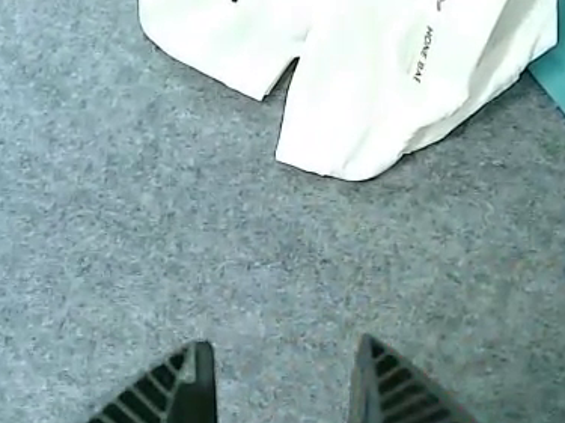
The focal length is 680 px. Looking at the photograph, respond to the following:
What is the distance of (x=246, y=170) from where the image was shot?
1.034 ft

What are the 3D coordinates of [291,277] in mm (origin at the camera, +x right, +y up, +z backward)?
(4, -29, -293)

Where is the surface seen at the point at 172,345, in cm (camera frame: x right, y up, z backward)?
(-4.7, -5.7, -28.5)

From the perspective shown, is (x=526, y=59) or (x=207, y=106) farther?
(x=207, y=106)

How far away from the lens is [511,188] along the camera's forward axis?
30.0 cm

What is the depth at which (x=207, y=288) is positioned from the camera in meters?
0.294

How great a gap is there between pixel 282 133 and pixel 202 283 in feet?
0.251

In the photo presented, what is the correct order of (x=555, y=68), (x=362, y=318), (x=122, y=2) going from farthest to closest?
1. (x=122, y=2)
2. (x=555, y=68)
3. (x=362, y=318)

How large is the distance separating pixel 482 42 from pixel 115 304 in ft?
0.609

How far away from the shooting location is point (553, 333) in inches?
10.77

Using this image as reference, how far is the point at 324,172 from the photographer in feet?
0.998

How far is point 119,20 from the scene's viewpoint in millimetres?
357

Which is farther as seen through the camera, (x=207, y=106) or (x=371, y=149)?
(x=207, y=106)

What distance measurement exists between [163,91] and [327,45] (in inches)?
3.47

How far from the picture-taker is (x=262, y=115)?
1.071 ft

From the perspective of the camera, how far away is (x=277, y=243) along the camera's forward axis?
300 millimetres

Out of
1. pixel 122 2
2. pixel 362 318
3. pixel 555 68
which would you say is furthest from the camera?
pixel 122 2

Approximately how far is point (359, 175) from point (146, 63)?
0.125m

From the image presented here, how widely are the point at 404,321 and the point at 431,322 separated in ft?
0.036

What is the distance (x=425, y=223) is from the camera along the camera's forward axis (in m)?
0.297

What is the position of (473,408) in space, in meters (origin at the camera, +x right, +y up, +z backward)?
(0.074, -0.077, -0.265)

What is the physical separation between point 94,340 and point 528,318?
0.181 m

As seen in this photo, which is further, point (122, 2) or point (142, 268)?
point (122, 2)
